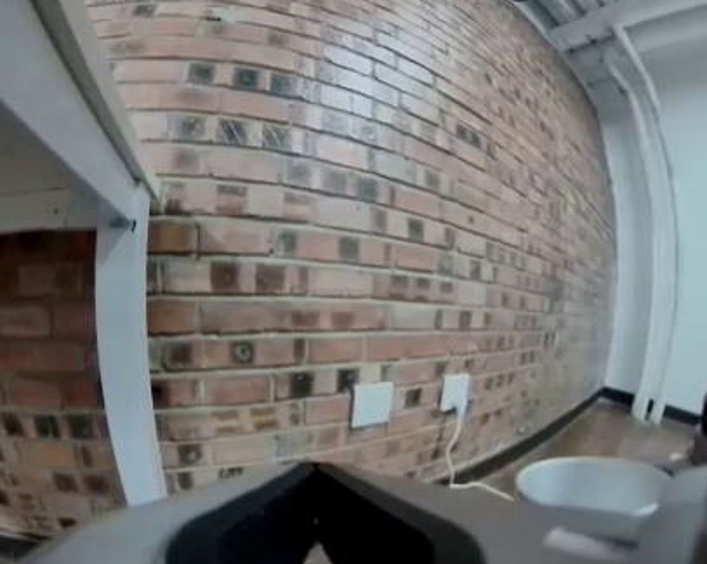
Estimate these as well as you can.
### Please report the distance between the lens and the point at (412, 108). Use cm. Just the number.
55.4

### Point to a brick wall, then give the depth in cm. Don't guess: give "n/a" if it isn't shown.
(344, 207), 45.8 centimetres

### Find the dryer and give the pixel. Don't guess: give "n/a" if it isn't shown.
n/a

